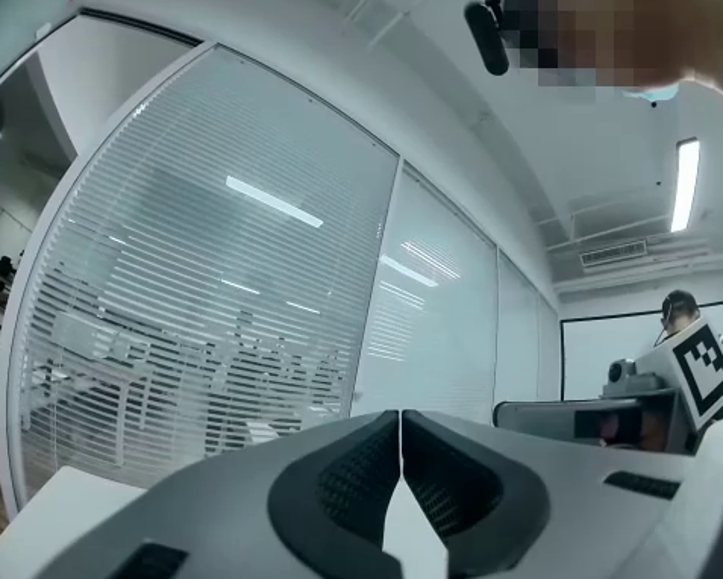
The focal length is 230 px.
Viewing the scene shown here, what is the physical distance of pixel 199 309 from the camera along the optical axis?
23.37 inches

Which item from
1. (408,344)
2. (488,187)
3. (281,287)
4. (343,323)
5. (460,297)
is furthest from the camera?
(488,187)

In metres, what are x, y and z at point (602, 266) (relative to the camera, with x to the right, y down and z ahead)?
(3.365, -0.402, 2.164)

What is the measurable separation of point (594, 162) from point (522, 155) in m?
0.851

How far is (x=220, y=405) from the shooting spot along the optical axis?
1.870ft

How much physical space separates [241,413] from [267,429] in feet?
0.309

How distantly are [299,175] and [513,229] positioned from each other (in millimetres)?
2137

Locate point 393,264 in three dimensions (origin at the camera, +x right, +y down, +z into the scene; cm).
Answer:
(13.9, -11.3, 100.6)

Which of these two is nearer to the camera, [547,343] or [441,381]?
[441,381]

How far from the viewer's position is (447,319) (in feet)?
3.765

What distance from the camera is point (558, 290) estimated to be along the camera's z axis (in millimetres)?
2831

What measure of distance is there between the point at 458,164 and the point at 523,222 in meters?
1.429

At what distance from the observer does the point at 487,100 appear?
146.5cm

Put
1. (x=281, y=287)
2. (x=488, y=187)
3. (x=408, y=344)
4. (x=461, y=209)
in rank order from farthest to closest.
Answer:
(x=488, y=187) → (x=461, y=209) → (x=408, y=344) → (x=281, y=287)

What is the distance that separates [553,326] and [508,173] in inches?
86.72

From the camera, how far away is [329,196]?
2.922 ft

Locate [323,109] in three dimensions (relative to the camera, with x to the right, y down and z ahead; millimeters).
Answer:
(-204, -838, 939)

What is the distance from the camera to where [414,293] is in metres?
1.048

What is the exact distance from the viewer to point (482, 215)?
5.276ft

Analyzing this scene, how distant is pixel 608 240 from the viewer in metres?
2.179

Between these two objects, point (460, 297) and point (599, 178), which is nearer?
point (460, 297)

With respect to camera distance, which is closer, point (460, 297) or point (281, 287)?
point (281, 287)

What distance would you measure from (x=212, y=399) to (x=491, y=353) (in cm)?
154.3
